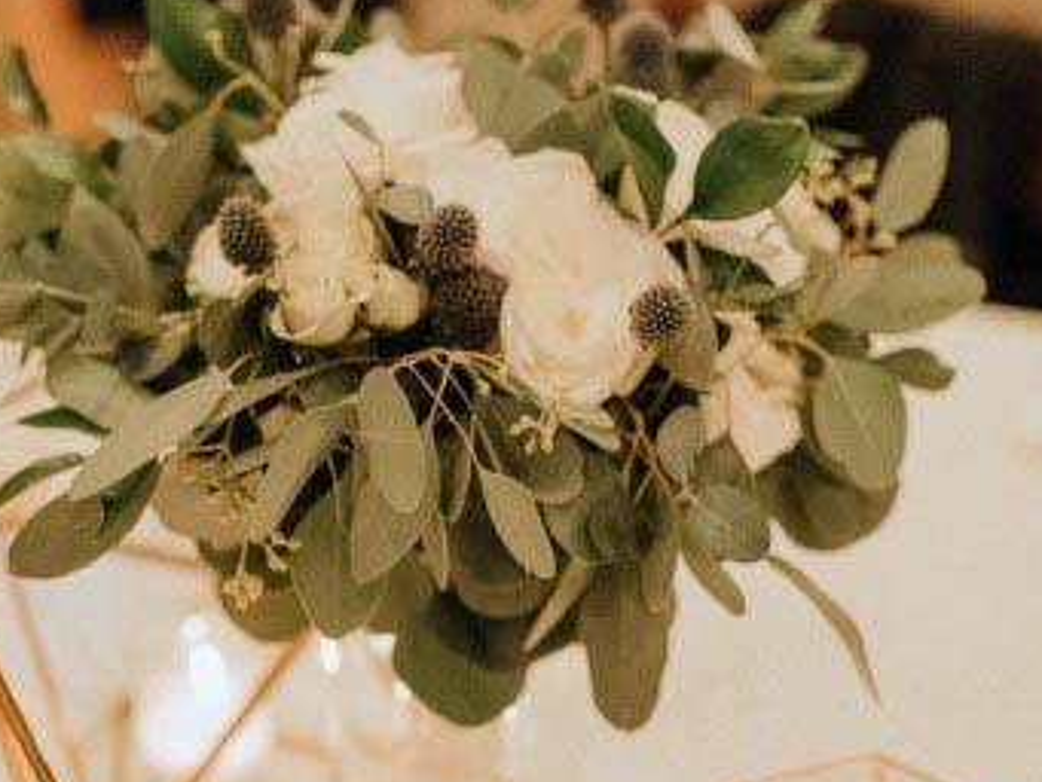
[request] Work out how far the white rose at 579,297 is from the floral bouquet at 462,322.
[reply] ~38 mm
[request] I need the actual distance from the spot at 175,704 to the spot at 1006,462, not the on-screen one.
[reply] ~475 mm
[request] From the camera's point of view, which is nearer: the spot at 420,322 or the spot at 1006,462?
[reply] the spot at 420,322
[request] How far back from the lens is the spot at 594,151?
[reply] ~1157 mm
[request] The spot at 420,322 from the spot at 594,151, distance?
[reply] ~82 mm
